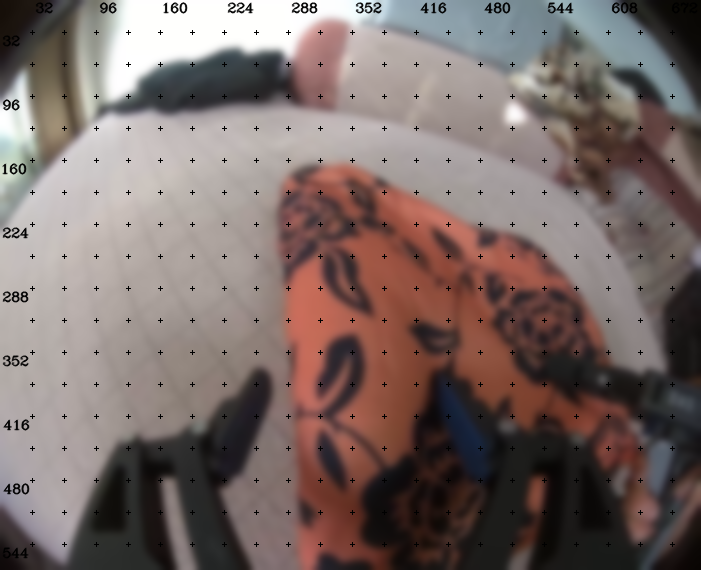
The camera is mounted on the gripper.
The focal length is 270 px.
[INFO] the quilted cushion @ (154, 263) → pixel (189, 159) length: 16.1cm
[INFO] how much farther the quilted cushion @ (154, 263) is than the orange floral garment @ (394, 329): 5.8cm
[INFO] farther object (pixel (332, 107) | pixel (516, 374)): pixel (332, 107)
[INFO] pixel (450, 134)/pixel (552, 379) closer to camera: pixel (552, 379)
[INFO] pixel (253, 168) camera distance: 24.6cm
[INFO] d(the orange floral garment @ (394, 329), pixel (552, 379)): 10.3cm
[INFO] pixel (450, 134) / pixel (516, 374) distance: 50.8cm
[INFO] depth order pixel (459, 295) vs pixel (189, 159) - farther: pixel (189, 159)
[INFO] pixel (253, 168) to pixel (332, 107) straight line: 29.1cm
